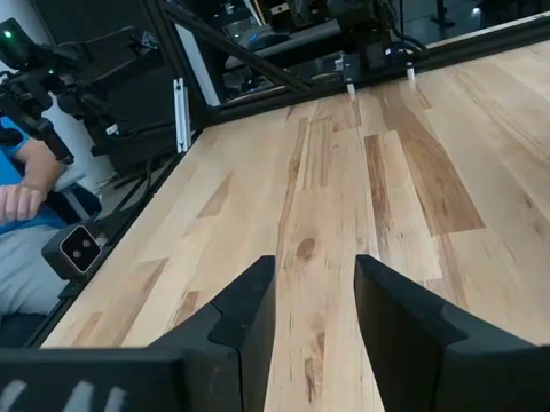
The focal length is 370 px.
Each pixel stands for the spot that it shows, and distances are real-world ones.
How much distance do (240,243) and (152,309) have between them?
0.332 feet

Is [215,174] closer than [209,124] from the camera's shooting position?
Yes

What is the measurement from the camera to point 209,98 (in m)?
0.80

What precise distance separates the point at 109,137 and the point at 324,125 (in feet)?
1.73

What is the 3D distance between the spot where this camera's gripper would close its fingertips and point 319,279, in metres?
0.20

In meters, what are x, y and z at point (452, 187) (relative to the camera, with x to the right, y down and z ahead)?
(0.167, -0.018, 0.345)

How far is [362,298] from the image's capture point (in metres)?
0.10

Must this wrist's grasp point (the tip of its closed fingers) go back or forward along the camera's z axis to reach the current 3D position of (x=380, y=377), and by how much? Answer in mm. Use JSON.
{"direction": "back", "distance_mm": 25}

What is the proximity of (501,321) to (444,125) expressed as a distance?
11.26 inches

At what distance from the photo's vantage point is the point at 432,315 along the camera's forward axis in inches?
2.67

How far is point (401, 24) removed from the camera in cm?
64.3

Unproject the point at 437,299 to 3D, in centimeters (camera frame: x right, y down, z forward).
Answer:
(3.4, 1.9, 7.6)

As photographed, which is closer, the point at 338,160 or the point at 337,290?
the point at 337,290

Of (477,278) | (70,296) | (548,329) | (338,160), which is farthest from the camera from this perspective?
(338,160)

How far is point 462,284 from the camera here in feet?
0.84

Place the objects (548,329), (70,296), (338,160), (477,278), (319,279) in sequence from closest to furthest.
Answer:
(548,329) → (477,278) → (319,279) → (70,296) → (338,160)

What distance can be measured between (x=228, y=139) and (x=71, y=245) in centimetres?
32.7

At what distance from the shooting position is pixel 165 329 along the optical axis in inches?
12.13

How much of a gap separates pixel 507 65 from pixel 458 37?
0.729 ft

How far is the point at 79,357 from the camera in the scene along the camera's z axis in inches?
1.41

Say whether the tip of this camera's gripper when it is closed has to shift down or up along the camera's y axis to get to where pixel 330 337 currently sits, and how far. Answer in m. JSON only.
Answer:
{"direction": "down", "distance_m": 0.071}

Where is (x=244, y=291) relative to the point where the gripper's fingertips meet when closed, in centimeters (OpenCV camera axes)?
(-2.0, -0.1, -2.9)

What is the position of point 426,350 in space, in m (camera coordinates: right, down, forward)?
(0.026, 0.025, 0.063)

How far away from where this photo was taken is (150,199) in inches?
20.98

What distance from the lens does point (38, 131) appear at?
619 mm

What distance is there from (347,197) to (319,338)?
16.8 centimetres

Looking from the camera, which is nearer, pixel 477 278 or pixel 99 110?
pixel 477 278
